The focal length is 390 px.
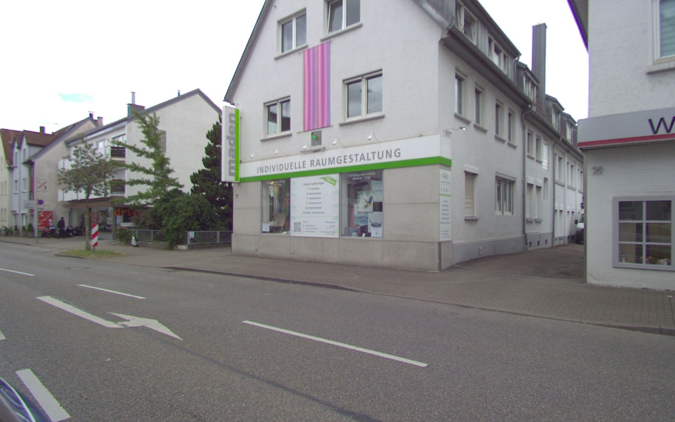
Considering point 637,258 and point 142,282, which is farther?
point 142,282

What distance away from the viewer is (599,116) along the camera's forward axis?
821 centimetres

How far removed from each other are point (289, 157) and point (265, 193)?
84.1 inches

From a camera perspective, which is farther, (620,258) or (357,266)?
(357,266)

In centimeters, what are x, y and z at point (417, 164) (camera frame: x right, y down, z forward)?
(234, -132, 1143)

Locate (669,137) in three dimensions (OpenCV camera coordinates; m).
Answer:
(6.40, -1.38, 7.57)

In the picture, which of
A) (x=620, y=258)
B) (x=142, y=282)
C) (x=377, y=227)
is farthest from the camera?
(x=377, y=227)

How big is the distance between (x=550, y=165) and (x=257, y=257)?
690 inches

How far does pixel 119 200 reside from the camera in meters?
31.5

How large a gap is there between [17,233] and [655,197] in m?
51.8

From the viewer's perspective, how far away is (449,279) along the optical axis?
9.87 meters

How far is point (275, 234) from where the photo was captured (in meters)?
16.7

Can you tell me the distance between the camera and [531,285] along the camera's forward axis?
346 inches

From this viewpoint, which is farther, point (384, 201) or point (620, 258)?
point (384, 201)

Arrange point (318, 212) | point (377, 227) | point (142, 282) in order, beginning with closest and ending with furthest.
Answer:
point (142, 282), point (377, 227), point (318, 212)

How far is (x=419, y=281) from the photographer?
9813mm

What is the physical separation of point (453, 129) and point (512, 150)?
6.27 meters

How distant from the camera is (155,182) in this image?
105ft

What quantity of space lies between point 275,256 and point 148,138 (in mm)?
16277

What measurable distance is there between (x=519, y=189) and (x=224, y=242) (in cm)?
1510

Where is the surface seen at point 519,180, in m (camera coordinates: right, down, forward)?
(8.13, -1.33, 17.51)

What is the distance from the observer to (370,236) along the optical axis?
14.0m

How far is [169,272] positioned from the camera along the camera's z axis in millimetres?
12800
